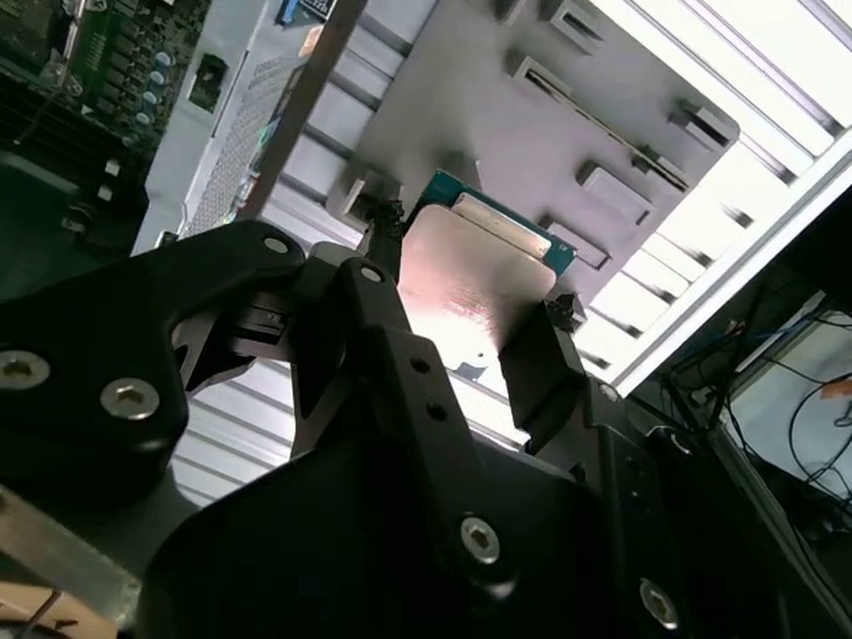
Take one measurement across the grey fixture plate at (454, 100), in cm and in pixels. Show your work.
True span ≈ 21.5 cm
Edge pixels: (405, 65), (667, 215)
Span in the image = √((667 - 405)² + (215 - 65)²) = 302 px
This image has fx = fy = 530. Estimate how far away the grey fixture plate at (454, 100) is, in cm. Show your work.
Depth = focal length · true span / span in the image = 530 · 21.5 / 302 = 37.7 cm
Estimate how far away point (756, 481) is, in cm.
121.8
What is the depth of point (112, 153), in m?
0.350
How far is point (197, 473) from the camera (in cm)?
54.3
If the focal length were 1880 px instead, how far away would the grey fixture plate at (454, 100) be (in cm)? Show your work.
Depth = focal length · true span / span in the image = 1880 · 21.5 / 302 = 133.8 cm
